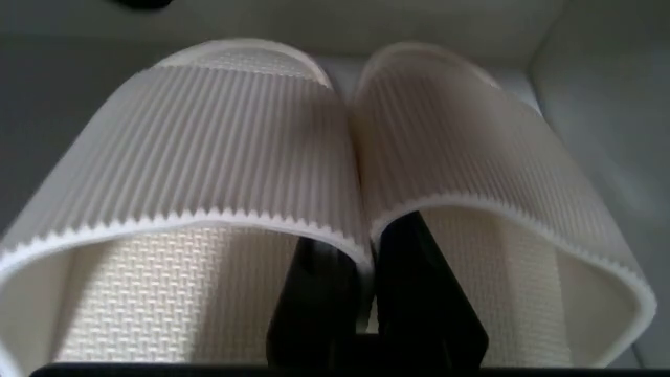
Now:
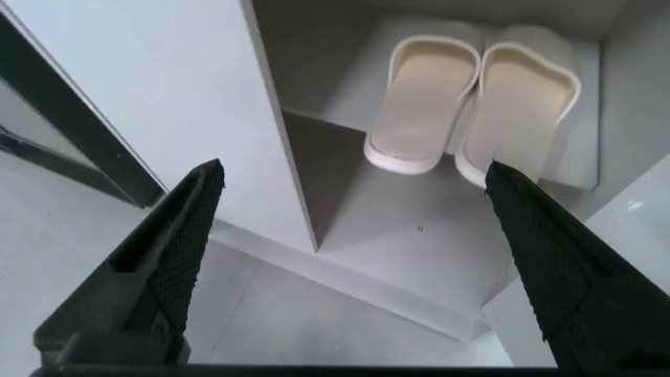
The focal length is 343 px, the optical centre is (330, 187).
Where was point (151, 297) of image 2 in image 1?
on the gripper
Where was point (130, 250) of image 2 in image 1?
on the gripper
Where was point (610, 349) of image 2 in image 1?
on the gripper
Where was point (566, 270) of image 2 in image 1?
on the gripper
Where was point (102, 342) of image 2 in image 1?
on the gripper
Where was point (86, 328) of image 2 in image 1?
on the gripper
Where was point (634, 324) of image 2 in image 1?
on the gripper
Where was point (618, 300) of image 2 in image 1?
on the gripper
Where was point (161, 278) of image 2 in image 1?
on the gripper
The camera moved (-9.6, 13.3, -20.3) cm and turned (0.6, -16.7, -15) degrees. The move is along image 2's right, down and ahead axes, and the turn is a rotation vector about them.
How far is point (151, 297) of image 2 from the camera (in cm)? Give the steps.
Same point in image 1: it moves with the camera, so can't triangulate
Estimated depth: about 7.2 cm
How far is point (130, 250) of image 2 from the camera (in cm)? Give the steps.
Same point in image 1: it moves with the camera, so can't triangulate
Estimated depth: about 7.7 cm
